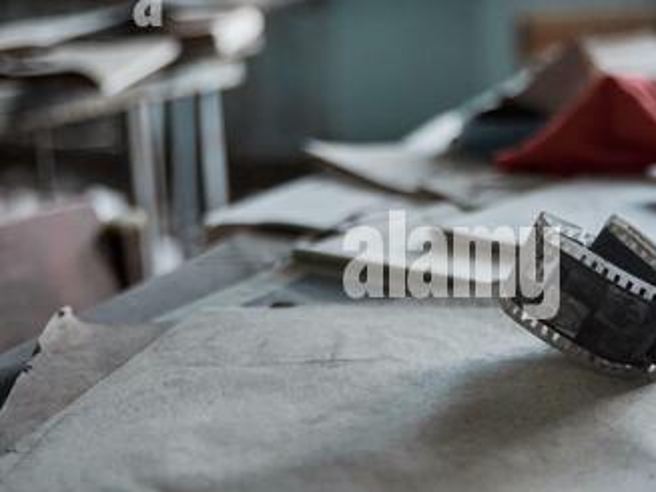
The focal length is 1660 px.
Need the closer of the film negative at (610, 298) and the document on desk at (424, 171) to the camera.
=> Should be the film negative.
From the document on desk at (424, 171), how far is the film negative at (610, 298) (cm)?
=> That's roughly 33.5 cm.
